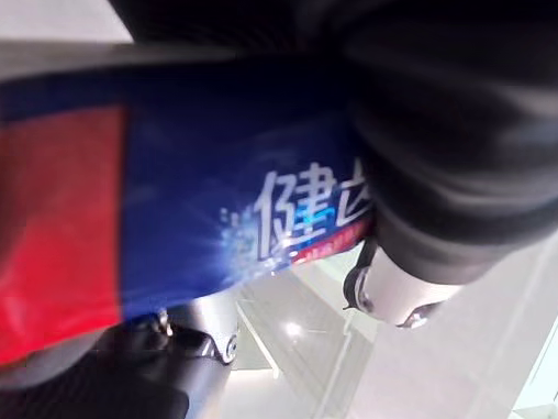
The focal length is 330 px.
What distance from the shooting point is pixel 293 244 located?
8.9cm

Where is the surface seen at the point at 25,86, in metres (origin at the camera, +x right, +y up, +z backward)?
(-0.047, 0.023, -0.069)

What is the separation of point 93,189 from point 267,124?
0.116ft

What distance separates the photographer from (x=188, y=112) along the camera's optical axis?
0.219 ft

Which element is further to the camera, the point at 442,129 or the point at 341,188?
the point at 341,188

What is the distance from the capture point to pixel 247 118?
70mm

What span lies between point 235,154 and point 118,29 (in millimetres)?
511

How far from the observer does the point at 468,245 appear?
72 millimetres

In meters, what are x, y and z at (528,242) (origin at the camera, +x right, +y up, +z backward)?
(0.058, -0.008, -0.072)

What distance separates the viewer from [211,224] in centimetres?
7.6

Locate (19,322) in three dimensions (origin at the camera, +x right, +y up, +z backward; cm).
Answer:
(-4.8, -2.1, -6.7)

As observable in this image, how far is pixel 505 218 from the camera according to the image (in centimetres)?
6.5

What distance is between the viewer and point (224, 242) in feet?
0.26

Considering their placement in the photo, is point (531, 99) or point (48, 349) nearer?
point (531, 99)

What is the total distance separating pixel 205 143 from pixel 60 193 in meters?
0.03

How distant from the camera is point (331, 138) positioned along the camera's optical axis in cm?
7.5

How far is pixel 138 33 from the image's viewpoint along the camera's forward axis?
76 millimetres

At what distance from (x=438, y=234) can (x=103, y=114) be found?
0.235ft

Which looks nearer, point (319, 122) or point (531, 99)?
point (531, 99)
